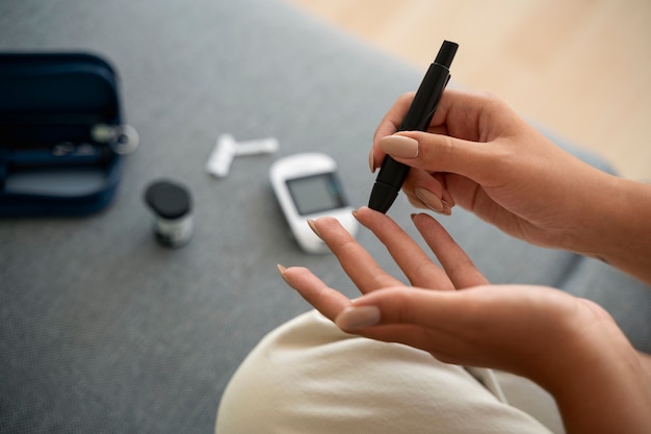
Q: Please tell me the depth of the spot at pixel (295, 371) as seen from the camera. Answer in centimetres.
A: 49.0cm.
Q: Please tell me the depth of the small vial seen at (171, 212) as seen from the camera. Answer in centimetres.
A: 57.8cm.
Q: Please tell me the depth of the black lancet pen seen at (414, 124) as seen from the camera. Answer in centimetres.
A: 46.9cm.
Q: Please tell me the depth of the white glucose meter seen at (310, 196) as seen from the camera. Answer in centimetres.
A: 64.5cm.
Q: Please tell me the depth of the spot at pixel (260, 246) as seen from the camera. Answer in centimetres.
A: 62.0cm.
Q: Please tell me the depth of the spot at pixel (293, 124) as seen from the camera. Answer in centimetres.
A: 68.4cm.
